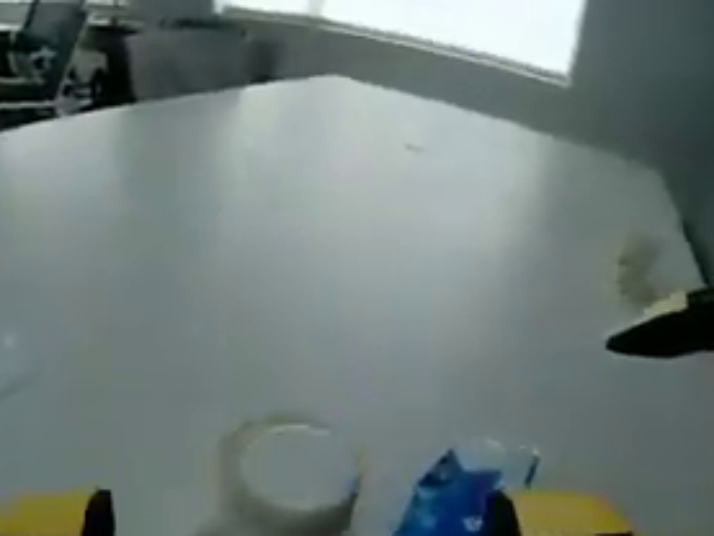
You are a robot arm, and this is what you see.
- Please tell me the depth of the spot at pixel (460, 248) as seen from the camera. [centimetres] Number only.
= 64.6
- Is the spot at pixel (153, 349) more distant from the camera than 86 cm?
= Nope
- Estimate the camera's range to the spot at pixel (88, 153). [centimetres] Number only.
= 75.1
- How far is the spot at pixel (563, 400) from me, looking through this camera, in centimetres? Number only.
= 43.3
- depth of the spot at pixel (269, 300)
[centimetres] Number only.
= 49.4
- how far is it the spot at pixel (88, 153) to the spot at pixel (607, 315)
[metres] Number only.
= 0.752
